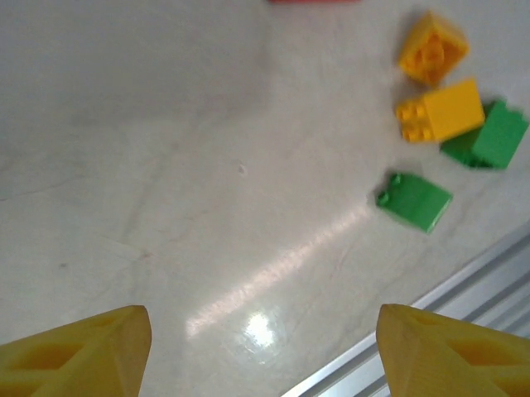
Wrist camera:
the yellow brick at pixel <439, 110>_width:
3.4 cm
the yellow brick at pixel <439, 110> depth (from camera):
21.0 cm
est. distance the lone green brick at pixel <414, 200> to the orange wedge at pixel <431, 47>:
10.3 cm
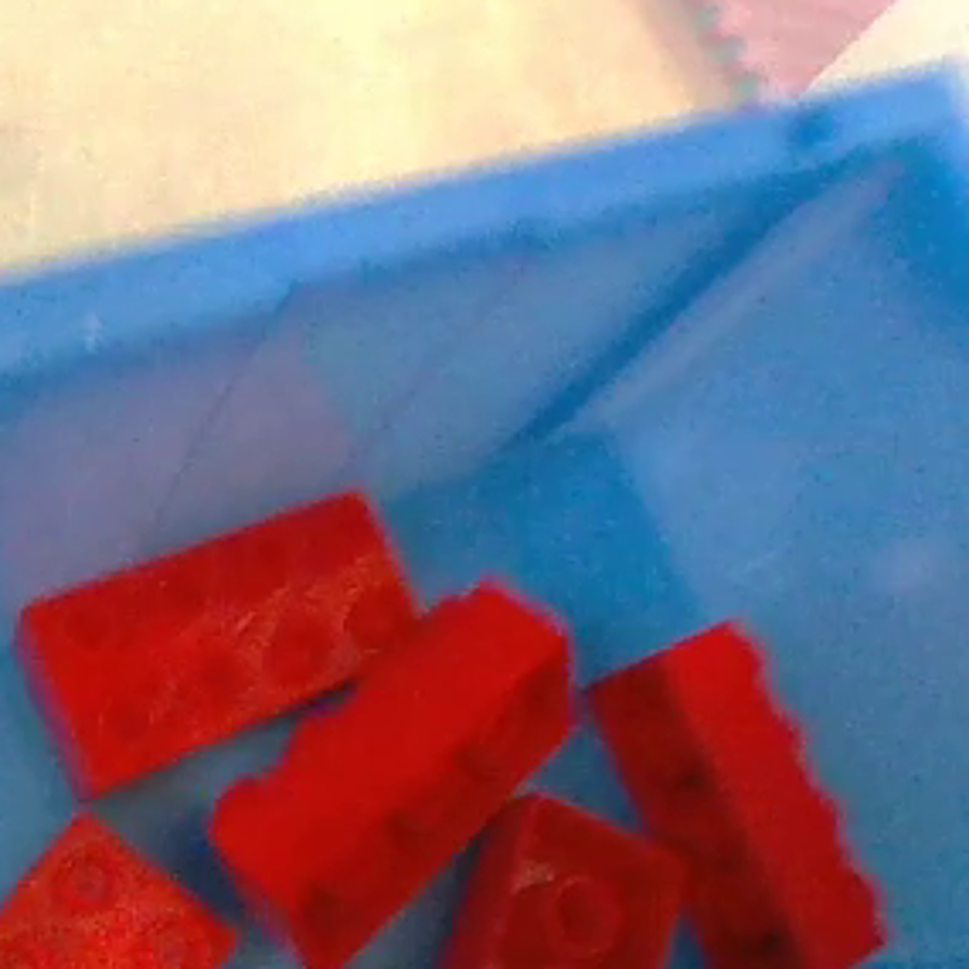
the red bricks at pixel <406, 763>_width:
3.0 cm
the red bricks at pixel <406, 763> depth (from camera):
21.3 cm
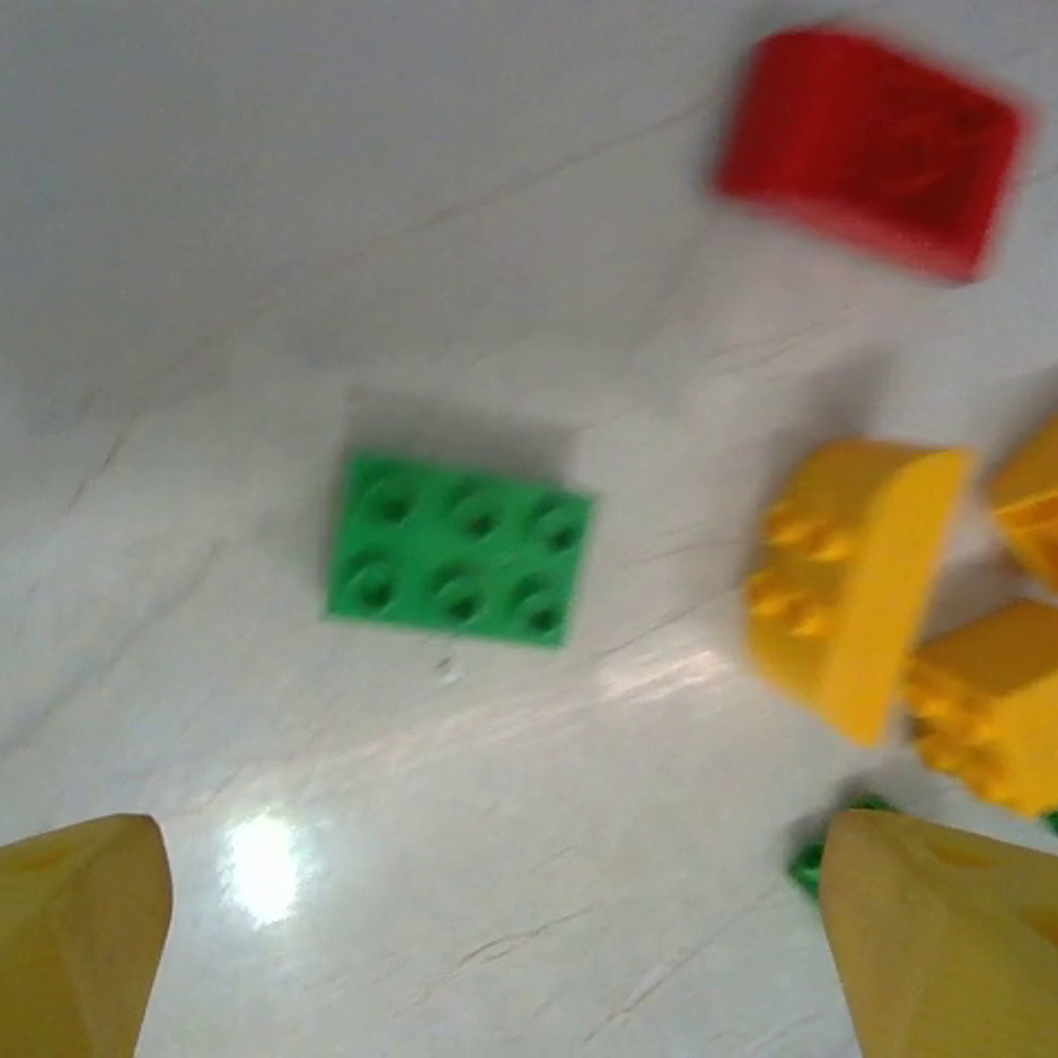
the red brick at pixel <869, 150> depth (from camera):
16.5 cm
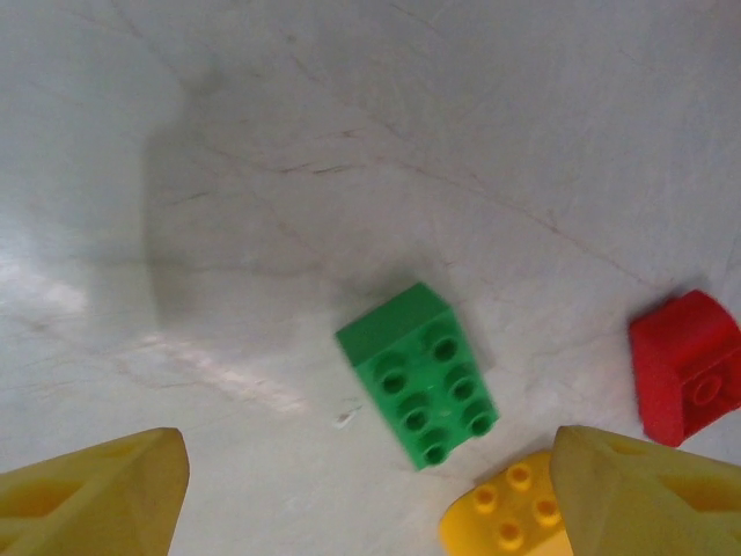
the green brick at pixel <419, 378> depth (from camera):
12.8 cm
